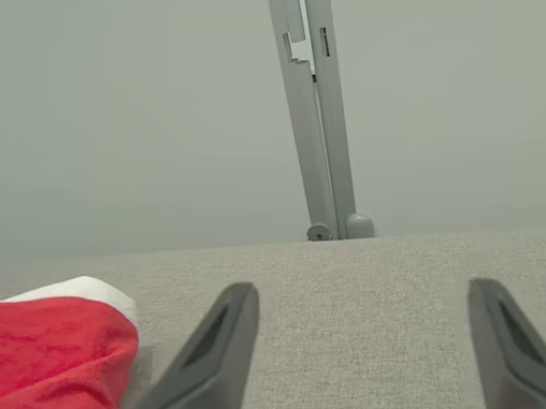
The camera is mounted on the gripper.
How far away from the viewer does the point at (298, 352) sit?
31.2 cm
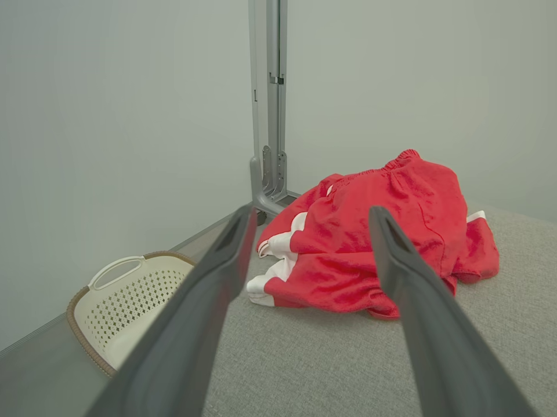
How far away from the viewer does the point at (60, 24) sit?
46.4 cm
